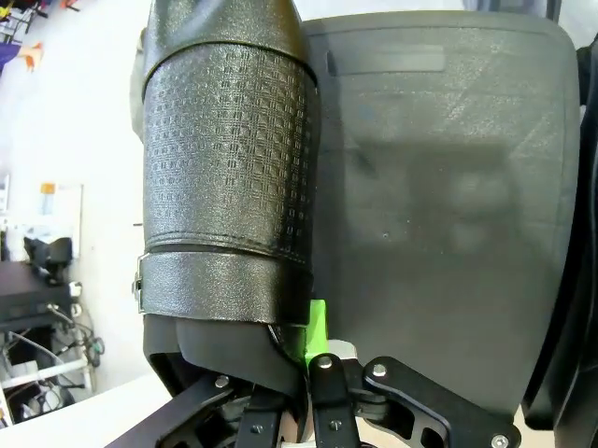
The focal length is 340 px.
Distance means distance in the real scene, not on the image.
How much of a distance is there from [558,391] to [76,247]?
7.969 ft

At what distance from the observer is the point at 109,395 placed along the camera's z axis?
127.6 cm

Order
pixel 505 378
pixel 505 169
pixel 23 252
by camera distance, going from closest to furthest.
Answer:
1. pixel 505 169
2. pixel 505 378
3. pixel 23 252

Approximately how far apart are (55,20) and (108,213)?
2.613 m

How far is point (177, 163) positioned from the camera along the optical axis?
9.5 centimetres

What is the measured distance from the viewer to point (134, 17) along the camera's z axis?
176.0 cm

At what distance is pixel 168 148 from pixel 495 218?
6.08 inches

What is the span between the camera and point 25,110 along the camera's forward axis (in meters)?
2.473

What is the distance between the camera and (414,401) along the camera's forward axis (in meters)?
0.084

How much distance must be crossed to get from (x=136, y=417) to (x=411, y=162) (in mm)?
1502

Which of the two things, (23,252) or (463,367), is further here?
(23,252)

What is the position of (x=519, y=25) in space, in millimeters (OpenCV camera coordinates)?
(109, -102, 122)

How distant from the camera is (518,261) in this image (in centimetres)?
15.6

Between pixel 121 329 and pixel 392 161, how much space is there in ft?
6.723

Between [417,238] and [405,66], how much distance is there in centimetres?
9.2

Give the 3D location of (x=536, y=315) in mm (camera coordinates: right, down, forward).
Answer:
(134, 50, 157)

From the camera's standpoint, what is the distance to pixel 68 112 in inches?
80.66

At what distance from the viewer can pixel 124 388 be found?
4.495 feet

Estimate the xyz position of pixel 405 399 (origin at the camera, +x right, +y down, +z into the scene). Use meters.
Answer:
(0.030, 0.049, 0.086)

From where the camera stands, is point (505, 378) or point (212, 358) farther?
point (505, 378)

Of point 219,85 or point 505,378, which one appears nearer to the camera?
point 219,85

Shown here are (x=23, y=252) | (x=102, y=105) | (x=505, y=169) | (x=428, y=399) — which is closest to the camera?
(x=428, y=399)

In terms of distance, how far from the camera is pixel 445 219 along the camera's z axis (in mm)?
169
